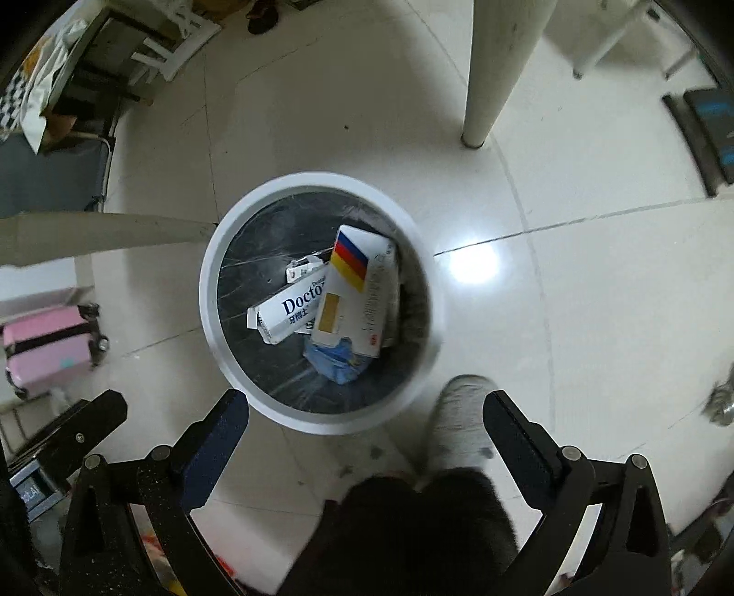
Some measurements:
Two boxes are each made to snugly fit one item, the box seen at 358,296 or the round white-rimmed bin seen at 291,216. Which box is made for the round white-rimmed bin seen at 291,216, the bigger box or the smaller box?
the bigger box

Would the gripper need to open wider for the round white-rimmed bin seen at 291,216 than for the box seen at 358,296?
yes

